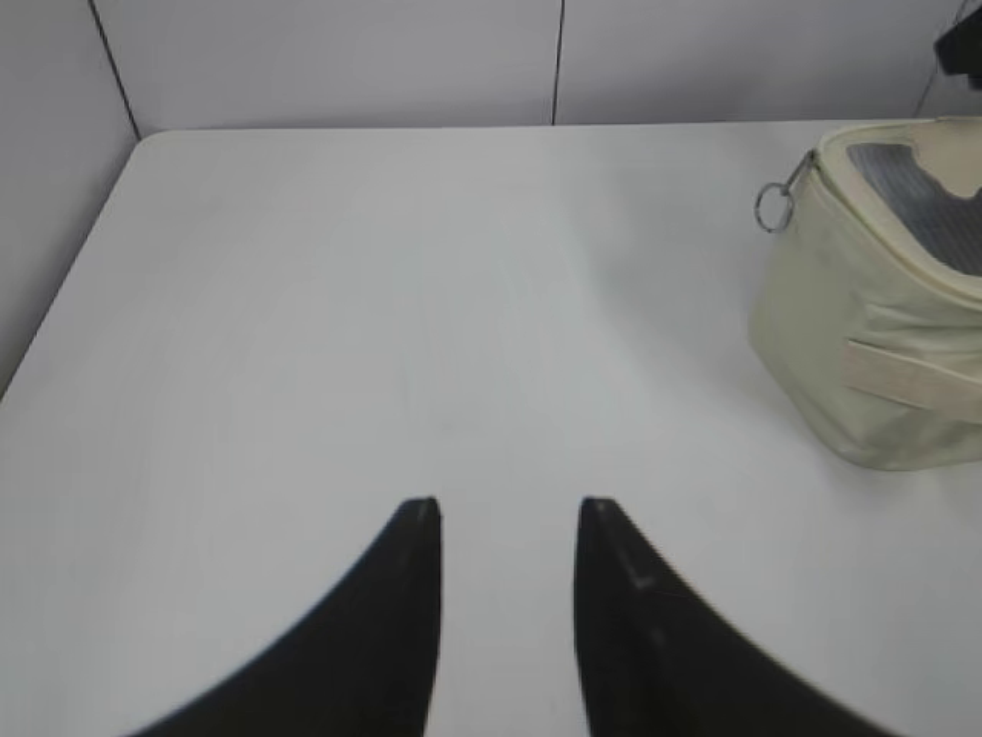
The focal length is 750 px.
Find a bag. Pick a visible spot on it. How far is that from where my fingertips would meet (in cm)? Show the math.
Where the fingertips would meet: pixel (509, 551), depth: about 12.0 cm
Bag: pixel (875, 294), depth: about 37.2 cm
Ahead = object depth - fingertip depth = 37.2 - 12.0 = 25.2 cm
Right of the fingertips: about 18.4 cm
Down from the fingertips: about -5.9 cm
Straight-line distance = sqrt(ahead^2 + right^2 + down^2) = sqrt(25.2^2 + 18.4^2 + (-5.9)^2) = 31.8 cm
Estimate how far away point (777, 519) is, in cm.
41.9
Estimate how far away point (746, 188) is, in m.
0.648
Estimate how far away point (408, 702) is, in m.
0.089
